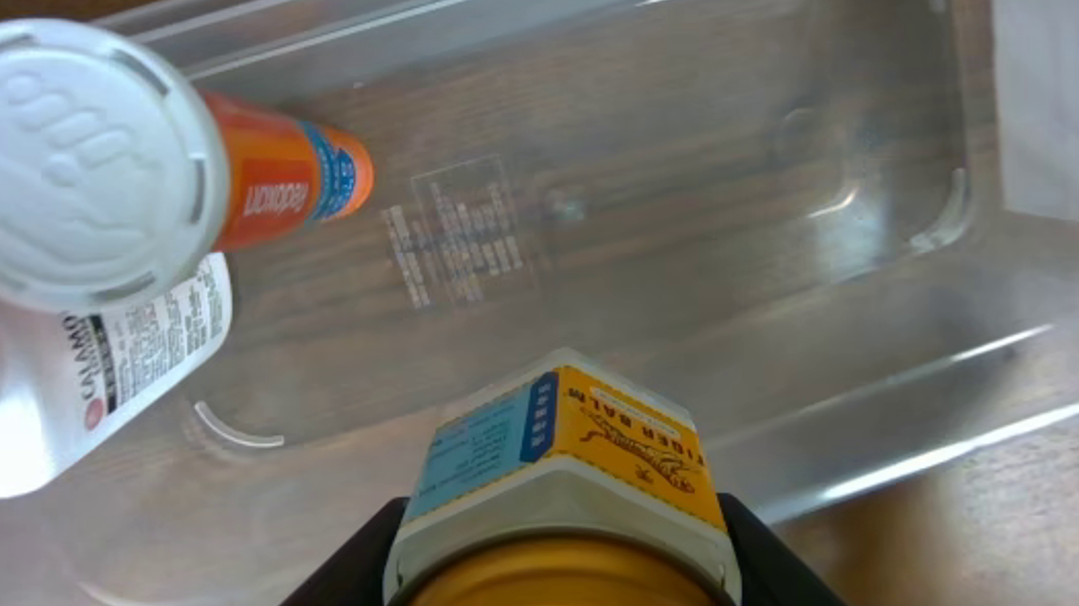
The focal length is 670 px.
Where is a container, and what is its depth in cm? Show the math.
Location: (99, 171)
Edges: (68, 309), (173, 68)
Apparent size = √((173 − 68)² + (309 − 68)²) = 263 px
Real size ≈ 3.2 cm
Depth = focal length × real size ÷ apparent size = 670 × 3.2 ÷ 263 = 8.2 cm
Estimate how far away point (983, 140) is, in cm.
23.7
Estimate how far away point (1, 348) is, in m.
0.12
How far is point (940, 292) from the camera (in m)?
0.25
